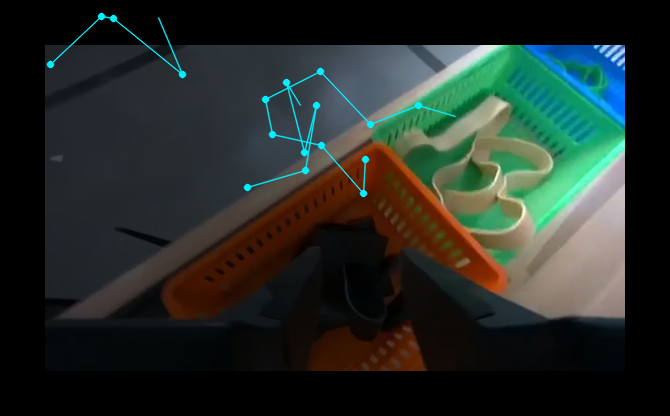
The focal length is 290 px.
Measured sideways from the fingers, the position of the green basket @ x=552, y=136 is 16.7 cm right.
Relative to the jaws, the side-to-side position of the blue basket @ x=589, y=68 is 23.3 cm right.
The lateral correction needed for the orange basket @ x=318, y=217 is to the left.
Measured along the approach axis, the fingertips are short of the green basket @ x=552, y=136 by 14.9 cm.
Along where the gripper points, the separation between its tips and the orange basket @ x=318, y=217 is 9.1 cm.
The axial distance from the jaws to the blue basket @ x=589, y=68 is 21.5 cm.
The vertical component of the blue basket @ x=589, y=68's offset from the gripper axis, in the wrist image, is 8.9 cm up.
